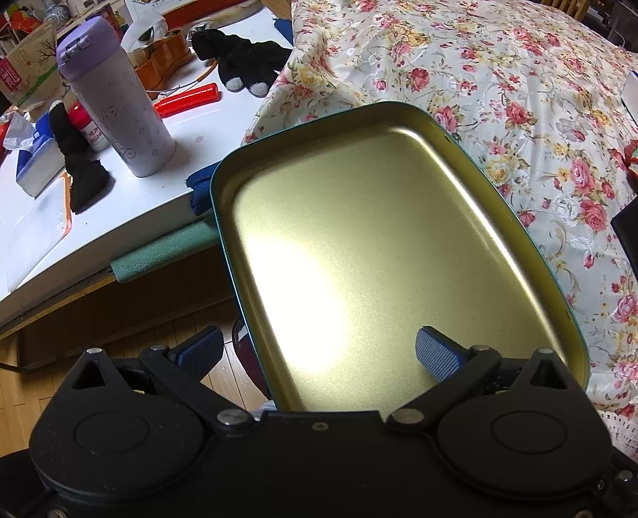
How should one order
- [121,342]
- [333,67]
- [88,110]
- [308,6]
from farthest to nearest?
[121,342] > [308,6] > [333,67] > [88,110]

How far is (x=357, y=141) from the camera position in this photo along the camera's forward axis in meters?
0.258

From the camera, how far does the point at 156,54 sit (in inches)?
12.37

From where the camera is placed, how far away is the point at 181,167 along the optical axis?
0.278 m

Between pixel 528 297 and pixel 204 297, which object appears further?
pixel 204 297

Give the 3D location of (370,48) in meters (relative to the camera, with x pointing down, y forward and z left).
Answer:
(-0.236, 0.267, -0.054)

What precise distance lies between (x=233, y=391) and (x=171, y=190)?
38.9 centimetres

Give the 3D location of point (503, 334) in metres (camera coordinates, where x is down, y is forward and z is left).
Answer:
(0.053, 0.181, -0.130)

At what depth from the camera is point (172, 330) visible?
1.599 feet

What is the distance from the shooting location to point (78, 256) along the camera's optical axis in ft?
0.850

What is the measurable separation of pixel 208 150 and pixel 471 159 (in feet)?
0.833

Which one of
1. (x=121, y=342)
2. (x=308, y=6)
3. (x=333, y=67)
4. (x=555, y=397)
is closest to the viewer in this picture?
(x=555, y=397)

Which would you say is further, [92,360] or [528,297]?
[528,297]

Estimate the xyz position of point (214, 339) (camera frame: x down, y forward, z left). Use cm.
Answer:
(3.3, 11.6, 4.5)

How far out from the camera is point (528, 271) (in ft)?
0.606

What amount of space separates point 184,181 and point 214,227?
0.059 meters

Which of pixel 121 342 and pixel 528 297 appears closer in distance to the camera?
pixel 528 297

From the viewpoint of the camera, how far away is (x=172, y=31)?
0.342 meters

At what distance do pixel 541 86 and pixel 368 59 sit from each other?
0.187 metres

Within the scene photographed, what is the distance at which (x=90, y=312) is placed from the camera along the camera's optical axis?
1.571ft

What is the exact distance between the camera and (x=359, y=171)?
0.245m

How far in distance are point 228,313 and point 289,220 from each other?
329 millimetres

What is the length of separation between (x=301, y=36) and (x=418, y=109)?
0.144 meters
